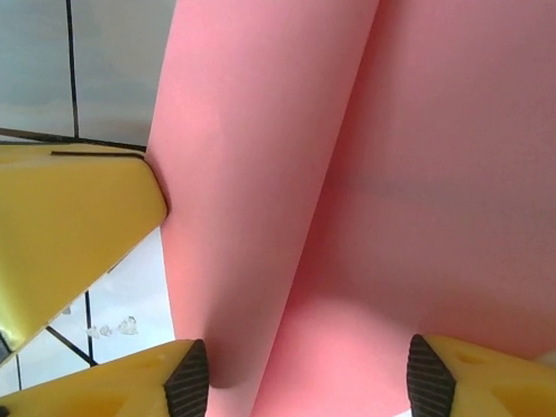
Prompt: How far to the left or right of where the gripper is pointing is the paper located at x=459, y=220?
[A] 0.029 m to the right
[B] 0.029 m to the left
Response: A

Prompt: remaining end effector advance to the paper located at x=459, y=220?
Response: 0.007 m

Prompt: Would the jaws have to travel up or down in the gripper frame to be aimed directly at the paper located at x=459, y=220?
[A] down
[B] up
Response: B

